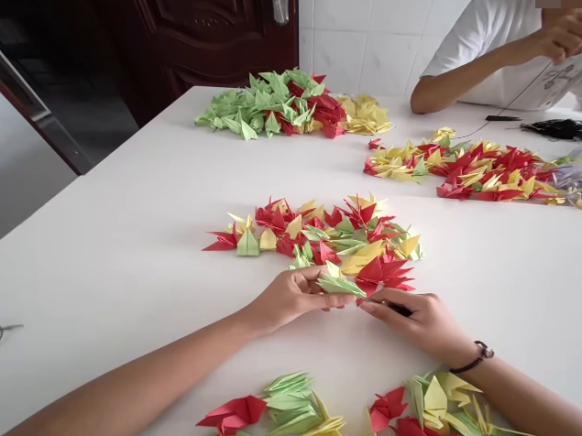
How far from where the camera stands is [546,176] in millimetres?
524

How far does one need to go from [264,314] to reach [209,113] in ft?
2.233

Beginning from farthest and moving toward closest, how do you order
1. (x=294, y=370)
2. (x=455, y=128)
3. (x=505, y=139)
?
(x=455, y=128)
(x=505, y=139)
(x=294, y=370)

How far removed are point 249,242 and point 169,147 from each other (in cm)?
40.4

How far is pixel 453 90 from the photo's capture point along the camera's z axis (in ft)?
2.336

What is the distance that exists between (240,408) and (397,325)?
16.9 cm

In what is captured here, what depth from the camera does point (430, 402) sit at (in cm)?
20.0

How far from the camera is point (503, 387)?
0.194 metres

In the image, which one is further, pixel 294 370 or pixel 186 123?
pixel 186 123

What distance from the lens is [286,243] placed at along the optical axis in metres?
0.378

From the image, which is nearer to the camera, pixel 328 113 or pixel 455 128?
pixel 328 113

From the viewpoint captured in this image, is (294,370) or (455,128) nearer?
(294,370)

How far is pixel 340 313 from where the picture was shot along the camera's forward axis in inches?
12.02

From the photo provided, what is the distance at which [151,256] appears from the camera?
406 millimetres

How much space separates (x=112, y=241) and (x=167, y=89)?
1730 mm

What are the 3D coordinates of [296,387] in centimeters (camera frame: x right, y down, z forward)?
(0.4, 19.9, 22.5)

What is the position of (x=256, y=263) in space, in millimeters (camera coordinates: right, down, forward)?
(-45, 81, 380)

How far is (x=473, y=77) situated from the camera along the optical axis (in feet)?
2.167

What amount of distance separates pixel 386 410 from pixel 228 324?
0.568 feet

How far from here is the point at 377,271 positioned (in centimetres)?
32.8

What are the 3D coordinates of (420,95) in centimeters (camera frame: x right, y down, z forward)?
(32.5, -39.4, 78.1)

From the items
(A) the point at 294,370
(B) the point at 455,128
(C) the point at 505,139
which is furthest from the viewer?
(B) the point at 455,128

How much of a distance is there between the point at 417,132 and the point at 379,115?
138mm
